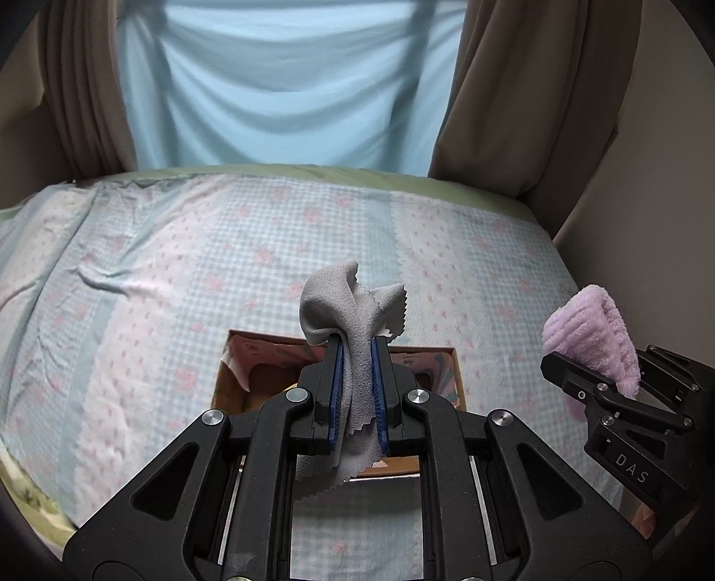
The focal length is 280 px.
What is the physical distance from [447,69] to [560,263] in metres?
0.713

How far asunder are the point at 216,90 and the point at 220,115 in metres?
0.099

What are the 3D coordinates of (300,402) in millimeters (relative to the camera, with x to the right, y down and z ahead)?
(-17, 38, 74)

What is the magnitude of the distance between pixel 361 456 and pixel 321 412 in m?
0.034

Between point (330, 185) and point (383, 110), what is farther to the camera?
point (383, 110)

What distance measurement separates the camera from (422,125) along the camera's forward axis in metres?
0.858

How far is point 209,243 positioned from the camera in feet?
1.745

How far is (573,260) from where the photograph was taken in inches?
29.55

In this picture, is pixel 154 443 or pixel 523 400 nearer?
pixel 154 443

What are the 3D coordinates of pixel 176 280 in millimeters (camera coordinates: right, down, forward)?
(-361, 13, 463)

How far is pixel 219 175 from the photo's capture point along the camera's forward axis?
2.200 feet

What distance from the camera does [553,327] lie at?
0.449 feet

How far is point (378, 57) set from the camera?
67.6cm

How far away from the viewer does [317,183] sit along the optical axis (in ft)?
2.254

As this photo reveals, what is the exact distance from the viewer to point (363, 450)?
88 millimetres

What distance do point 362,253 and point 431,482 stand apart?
527mm

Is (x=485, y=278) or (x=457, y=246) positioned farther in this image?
(x=457, y=246)

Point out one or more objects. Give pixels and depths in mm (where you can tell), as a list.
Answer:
- open cardboard box (225, 379): 298 mm
- wall (661, 223)
- grey cloth (346, 304): 115 mm
